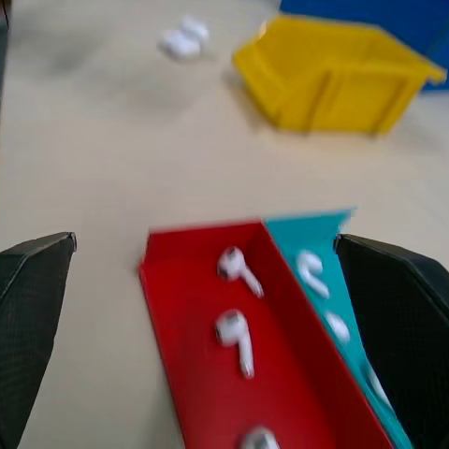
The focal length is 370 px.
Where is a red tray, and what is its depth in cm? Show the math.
Location: (303, 395)
Edge pixels: (165, 368), (322, 326)
Span in the image = sqrt((322 - 165)^2 + (368 - 326)^2) = 163 px
True span: about 8.8 cm
Depth = focal length * true span / span in the image = 370 * 8.8 / 163 = 20.0 cm
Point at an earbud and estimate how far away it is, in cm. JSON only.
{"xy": [233, 267], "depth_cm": 23.7}
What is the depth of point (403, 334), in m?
0.071
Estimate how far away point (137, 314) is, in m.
0.221
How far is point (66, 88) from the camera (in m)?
0.390
